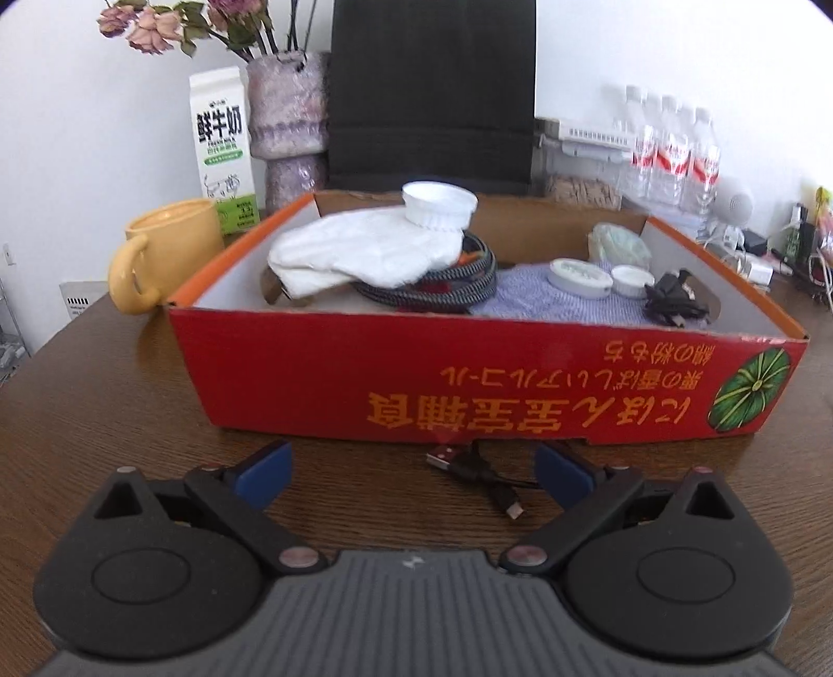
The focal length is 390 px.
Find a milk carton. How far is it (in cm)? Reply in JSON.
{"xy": [218, 95], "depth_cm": 36.7}
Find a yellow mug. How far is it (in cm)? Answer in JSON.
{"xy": [169, 243], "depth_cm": 27.7}
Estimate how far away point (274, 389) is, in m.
0.159
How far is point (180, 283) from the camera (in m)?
0.302
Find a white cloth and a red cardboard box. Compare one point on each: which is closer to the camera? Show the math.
White cloth: at (377, 248), depth ≈ 18.4 cm
Red cardboard box: at (391, 377), depth ≈ 15.0 cm
Depths: 15.0 < 18.4
Answer: red cardboard box
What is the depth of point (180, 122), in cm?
52.9
